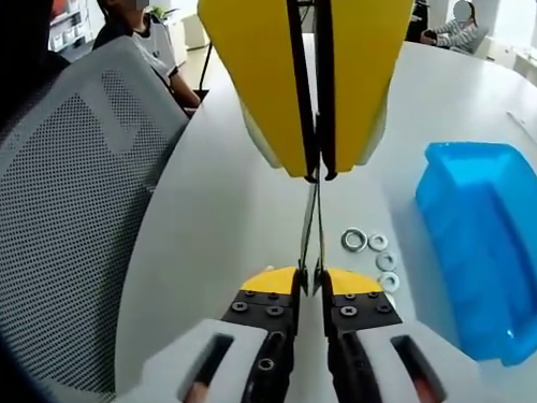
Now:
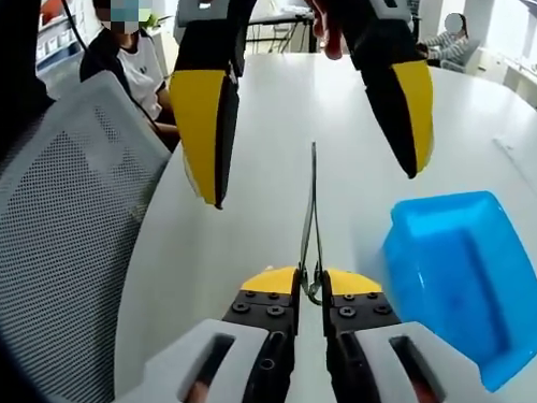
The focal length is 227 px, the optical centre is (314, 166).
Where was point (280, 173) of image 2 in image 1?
hidden
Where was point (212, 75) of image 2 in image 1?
out of view
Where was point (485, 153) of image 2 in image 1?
[500, 123]
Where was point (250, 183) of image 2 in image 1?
hidden
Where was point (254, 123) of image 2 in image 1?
hidden
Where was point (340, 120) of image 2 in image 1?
hidden
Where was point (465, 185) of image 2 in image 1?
hidden
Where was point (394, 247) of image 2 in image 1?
[429, 190]
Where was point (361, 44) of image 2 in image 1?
moved
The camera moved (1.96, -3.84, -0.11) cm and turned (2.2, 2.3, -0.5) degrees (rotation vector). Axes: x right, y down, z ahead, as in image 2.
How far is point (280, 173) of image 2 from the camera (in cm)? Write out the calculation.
Match in image 1: hidden, so can't triangulate
Depth ≈ 25.8 cm
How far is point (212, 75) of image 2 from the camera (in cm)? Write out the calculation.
Match in image 1: out of view, so can't triangulate
Depth ≈ 6.9 cm
